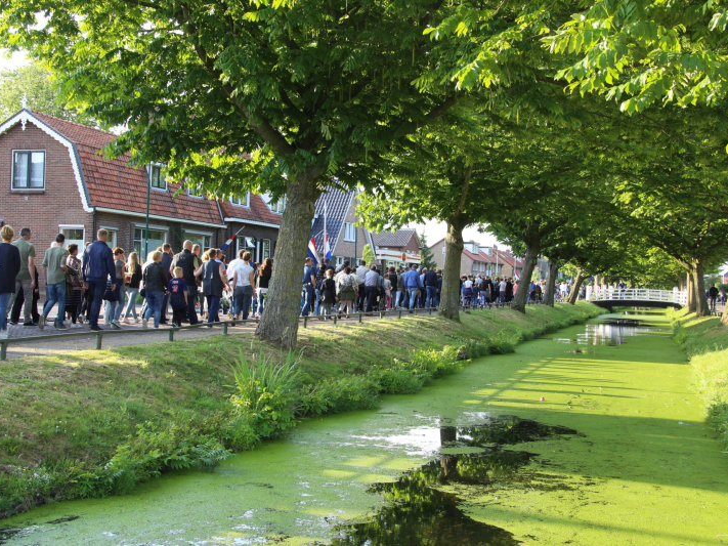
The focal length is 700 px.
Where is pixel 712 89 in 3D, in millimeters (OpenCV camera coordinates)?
(3221, -1697, 6519)

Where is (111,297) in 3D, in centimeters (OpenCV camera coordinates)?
(-456, 44, 1249)

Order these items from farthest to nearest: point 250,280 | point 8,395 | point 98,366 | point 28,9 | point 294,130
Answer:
point 250,280, point 294,130, point 28,9, point 98,366, point 8,395

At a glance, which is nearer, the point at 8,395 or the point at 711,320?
the point at 8,395

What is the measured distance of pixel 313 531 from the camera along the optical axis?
539 cm

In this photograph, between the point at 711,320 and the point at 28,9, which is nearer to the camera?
the point at 28,9

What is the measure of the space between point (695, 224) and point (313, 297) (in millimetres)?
18185

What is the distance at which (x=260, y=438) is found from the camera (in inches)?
329

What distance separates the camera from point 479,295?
1480 inches

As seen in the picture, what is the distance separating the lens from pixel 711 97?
6.59m

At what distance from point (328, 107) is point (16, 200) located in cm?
1852

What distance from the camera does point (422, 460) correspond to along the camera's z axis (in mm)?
7698

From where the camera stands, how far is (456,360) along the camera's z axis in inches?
656

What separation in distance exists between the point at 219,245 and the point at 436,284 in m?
10.1

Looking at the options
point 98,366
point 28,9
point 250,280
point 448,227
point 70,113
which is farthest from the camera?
point 70,113

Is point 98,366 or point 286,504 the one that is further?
point 98,366

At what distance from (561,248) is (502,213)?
68.2 feet

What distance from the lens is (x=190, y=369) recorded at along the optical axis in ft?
31.2

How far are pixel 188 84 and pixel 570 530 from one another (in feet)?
26.9

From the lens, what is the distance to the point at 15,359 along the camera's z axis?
26.0 ft

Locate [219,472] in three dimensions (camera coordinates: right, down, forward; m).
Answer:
(-1.47, 2.03, 7.05)

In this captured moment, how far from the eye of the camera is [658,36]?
5.86 m

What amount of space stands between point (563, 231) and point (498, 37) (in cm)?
2863
